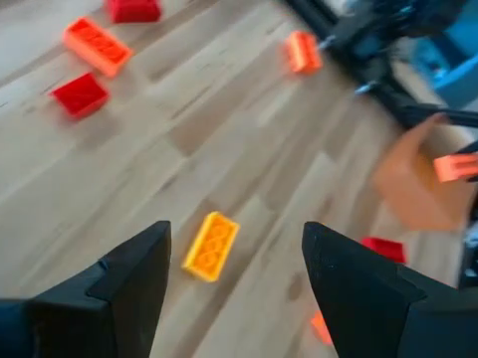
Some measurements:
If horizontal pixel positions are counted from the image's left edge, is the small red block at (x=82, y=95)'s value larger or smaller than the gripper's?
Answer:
Smaller
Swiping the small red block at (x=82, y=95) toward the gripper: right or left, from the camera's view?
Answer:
Right
